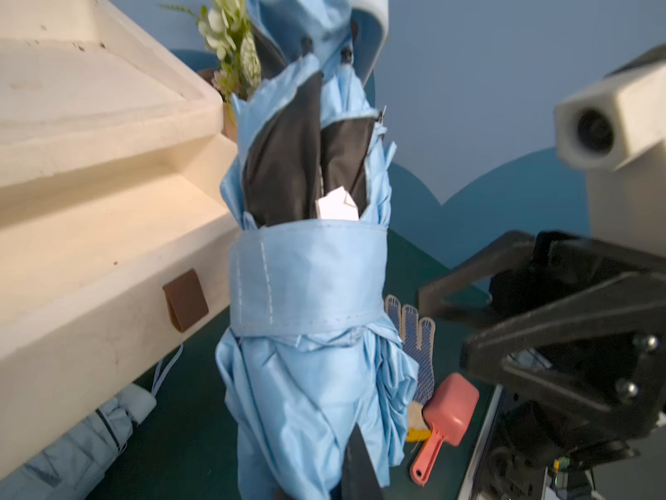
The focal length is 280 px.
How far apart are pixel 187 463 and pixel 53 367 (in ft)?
0.683

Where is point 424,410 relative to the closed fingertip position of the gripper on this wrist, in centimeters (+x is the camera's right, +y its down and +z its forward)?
(11.8, 13.6, 25.7)

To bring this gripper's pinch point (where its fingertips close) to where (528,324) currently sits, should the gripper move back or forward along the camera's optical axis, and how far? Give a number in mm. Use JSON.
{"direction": "forward", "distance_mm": 28}

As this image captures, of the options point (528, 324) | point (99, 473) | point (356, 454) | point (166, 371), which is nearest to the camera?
point (356, 454)

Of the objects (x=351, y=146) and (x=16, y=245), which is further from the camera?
(x=16, y=245)

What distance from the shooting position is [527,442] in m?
0.332

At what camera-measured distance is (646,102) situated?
0.104m

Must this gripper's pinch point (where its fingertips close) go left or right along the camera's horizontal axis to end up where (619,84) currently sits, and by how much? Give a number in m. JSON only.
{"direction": "right", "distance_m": 0.105}

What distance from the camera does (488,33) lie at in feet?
1.419

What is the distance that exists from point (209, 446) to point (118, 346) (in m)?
0.197

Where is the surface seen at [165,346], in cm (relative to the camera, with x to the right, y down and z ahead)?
(-9.9, 5.3, 16.1)

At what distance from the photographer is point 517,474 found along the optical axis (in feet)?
1.052

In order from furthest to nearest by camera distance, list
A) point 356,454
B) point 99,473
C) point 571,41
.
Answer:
point 571,41 → point 99,473 → point 356,454

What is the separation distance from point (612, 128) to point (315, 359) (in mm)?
135

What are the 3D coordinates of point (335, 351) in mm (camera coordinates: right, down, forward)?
(0, 24, 70)

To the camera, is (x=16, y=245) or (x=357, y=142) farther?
(x=16, y=245)

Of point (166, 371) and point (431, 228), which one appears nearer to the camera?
point (166, 371)

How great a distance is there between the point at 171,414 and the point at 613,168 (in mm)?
375

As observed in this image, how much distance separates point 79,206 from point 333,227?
24.3 centimetres

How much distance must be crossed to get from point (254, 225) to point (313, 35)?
2.13 inches

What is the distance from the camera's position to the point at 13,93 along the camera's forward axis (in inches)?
6.76

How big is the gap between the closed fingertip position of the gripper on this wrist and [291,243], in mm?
61

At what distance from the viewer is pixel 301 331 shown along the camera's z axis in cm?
7.0

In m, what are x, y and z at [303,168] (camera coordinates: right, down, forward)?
(-0.008, -0.020, 0.076)

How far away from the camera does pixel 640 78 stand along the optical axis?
0.103 m

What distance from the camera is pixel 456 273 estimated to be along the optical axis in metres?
0.164

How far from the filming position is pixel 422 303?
0.545 ft
